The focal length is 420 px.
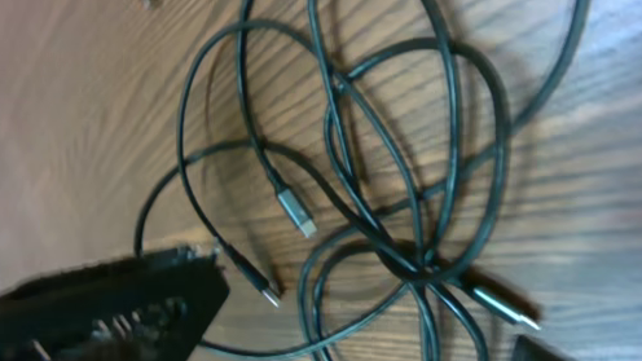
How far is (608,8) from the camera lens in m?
0.13

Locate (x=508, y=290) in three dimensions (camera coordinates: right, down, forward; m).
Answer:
(0.079, 0.047, 0.174)

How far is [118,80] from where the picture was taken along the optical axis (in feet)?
1.09

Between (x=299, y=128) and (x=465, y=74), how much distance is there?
9.2cm

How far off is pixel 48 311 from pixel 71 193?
0.41m

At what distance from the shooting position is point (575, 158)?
0.15 m

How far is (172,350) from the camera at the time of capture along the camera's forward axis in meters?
0.12

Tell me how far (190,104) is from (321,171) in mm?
113

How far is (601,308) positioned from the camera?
15.3cm

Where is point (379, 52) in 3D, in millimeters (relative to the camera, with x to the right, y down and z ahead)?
(25, -55, 183)

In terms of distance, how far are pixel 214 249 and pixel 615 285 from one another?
0.24 m

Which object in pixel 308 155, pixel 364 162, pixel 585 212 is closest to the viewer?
pixel 585 212

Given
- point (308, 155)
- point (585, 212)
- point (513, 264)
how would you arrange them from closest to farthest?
point (585, 212), point (513, 264), point (308, 155)

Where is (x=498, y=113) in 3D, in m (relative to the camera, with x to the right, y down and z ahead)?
(0.066, -0.025, 0.156)

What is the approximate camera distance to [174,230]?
1.111 feet

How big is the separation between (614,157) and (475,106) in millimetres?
50

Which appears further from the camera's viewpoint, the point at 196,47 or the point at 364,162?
the point at 196,47

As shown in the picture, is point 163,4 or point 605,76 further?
point 163,4

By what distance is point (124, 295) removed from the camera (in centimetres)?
12.2

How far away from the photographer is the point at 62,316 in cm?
11.0

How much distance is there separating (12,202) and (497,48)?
0.71 metres

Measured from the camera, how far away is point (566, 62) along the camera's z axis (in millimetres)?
141
